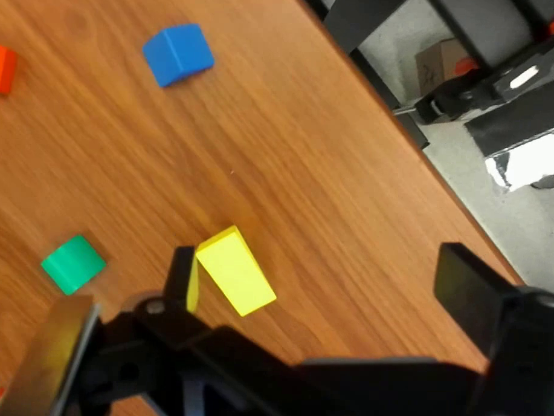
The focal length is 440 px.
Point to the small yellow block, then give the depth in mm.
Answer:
[236,270], 297 mm

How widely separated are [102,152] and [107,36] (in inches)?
3.00

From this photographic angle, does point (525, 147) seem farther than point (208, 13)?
Yes

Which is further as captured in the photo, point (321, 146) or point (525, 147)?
point (525, 147)

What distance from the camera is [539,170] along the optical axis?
342mm

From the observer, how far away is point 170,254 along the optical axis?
0.309m

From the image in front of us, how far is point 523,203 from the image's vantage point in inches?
45.29

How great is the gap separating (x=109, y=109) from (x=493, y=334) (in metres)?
0.261

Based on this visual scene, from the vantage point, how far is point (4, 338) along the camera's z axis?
1.032 ft

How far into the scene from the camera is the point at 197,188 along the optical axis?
30.3 cm

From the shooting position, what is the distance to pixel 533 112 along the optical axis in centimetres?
33.6

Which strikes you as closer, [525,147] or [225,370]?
[225,370]

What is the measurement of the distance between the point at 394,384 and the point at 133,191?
25.1 cm

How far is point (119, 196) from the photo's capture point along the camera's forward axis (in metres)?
0.302

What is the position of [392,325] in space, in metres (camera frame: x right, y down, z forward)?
(0.082, 0.084, 0.324)

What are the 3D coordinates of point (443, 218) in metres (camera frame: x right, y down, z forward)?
(0.115, 0.007, 0.316)

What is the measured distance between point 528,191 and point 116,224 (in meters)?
1.115

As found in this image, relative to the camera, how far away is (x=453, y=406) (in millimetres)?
82
